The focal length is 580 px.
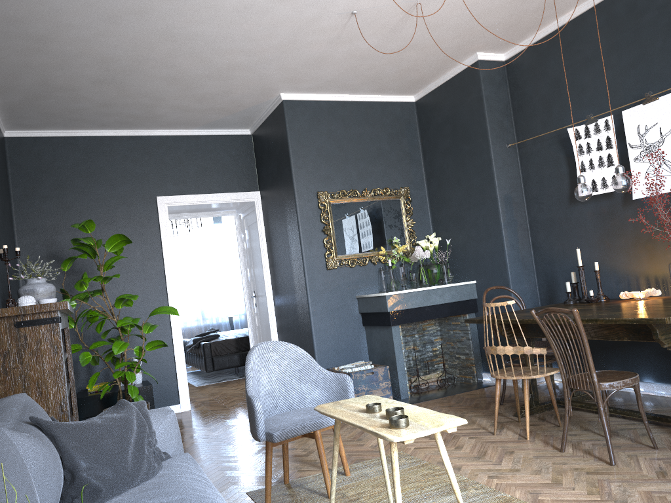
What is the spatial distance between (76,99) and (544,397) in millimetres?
4676

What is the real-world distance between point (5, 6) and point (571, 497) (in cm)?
409

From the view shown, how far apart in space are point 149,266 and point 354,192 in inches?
90.0

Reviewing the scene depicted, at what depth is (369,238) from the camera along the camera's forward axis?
584 cm

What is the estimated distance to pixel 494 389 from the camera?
516 centimetres

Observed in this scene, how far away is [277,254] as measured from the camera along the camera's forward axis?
6254 millimetres

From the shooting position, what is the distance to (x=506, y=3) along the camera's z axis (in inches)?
170

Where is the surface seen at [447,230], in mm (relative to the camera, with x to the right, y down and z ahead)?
(1141, -306, 5935)

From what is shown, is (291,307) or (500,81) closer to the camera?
(500,81)

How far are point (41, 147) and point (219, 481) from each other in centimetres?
403

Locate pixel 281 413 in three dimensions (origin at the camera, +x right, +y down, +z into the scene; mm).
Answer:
(-301, 851, 3233)

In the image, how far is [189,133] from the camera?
638cm

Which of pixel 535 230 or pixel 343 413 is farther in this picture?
pixel 535 230

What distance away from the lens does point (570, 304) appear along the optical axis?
4.36 m

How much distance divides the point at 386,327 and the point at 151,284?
2.54m

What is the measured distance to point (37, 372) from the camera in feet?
9.06

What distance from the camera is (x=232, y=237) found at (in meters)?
11.1

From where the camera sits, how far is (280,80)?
5273 millimetres

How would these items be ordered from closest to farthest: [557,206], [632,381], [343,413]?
[343,413] → [632,381] → [557,206]

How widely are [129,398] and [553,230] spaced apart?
389cm

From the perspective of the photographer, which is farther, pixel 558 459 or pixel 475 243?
pixel 475 243

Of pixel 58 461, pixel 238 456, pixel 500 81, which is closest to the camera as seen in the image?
pixel 58 461

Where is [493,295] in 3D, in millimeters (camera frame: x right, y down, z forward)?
(1461, 317, 5366)
